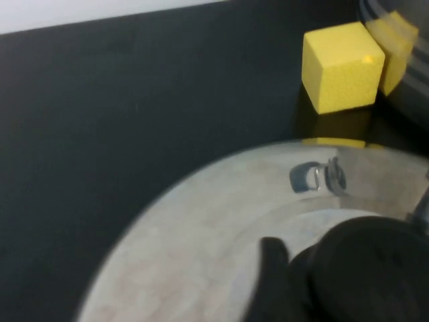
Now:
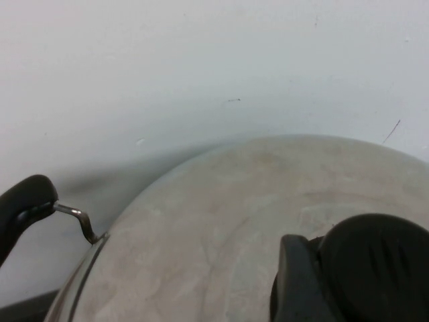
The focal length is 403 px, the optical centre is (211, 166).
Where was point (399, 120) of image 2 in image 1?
out of view
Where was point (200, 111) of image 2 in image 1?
out of view
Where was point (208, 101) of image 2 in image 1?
out of view
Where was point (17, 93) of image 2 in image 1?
out of view
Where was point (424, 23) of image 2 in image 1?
out of view
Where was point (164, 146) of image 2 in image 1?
out of view
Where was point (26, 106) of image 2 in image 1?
out of view
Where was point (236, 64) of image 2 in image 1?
out of view
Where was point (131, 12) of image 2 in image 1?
out of view
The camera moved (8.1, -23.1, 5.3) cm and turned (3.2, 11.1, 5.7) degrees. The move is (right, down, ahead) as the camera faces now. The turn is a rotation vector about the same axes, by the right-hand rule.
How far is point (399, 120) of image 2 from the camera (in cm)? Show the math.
Match in image 1: out of view, so can't triangulate
Depth by eye ≈ 33.8 cm
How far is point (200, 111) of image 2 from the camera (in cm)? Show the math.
Match in image 1: out of view, so can't triangulate
Depth by eye ≈ 25.7 cm
